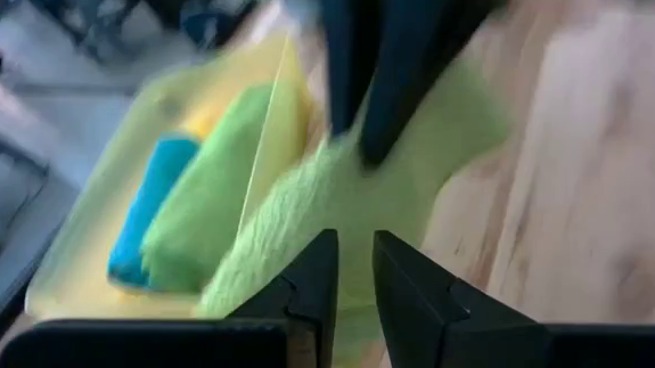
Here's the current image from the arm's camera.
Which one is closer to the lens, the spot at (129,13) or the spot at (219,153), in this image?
the spot at (219,153)
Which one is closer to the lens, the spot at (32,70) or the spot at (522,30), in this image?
the spot at (522,30)
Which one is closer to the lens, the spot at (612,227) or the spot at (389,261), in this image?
the spot at (389,261)
